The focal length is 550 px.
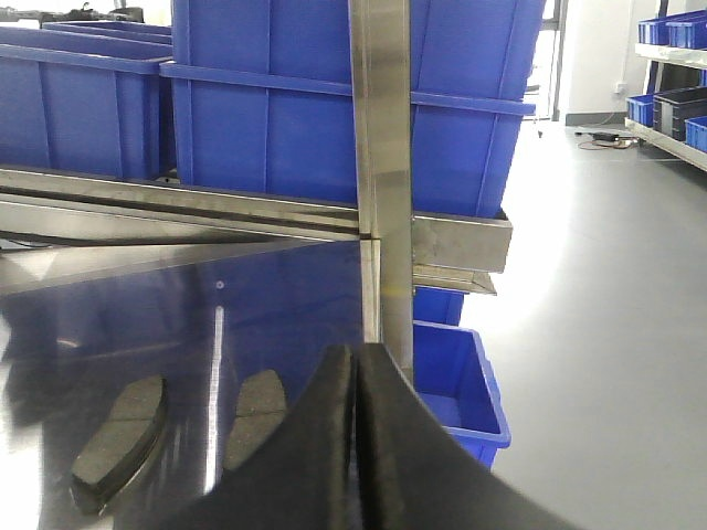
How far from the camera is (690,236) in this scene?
275.8 cm

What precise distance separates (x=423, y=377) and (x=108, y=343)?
939 millimetres

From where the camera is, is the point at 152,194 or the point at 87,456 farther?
the point at 152,194

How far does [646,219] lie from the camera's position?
301.3 cm

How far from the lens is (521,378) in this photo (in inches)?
68.80

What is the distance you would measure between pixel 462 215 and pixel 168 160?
42.9 cm

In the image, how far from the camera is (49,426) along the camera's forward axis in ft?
1.188

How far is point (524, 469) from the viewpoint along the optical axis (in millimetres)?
1397

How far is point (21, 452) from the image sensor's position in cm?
34.0

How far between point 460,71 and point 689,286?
2073 millimetres

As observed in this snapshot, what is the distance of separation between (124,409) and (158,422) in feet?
0.087

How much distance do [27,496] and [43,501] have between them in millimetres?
12

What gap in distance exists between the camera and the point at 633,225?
2.939 m

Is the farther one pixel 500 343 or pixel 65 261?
pixel 500 343

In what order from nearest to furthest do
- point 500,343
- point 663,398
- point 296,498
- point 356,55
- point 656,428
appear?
point 296,498, point 356,55, point 656,428, point 663,398, point 500,343

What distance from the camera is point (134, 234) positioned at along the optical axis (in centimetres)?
68.4

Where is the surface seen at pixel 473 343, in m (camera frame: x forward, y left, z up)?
(1.191, -0.263, -0.208)

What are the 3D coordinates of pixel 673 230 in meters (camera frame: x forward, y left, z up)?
(2.846, -1.658, 0.096)

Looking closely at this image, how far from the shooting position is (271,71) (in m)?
0.679

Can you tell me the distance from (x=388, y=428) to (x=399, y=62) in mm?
537

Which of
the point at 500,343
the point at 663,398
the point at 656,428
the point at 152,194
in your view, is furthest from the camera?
the point at 500,343

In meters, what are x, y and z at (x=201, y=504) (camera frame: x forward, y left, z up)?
(0.073, 0.020, -0.034)

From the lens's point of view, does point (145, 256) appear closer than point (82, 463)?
No
